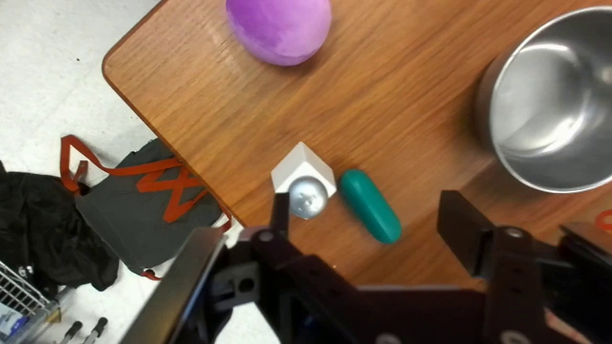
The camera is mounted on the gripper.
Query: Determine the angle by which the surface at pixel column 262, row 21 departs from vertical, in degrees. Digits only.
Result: 73
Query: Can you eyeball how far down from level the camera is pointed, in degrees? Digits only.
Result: 76
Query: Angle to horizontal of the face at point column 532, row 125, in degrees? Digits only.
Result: 0
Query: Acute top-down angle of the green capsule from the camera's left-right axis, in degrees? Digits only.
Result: 51
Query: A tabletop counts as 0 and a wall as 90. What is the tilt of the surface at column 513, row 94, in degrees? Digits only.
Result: 3
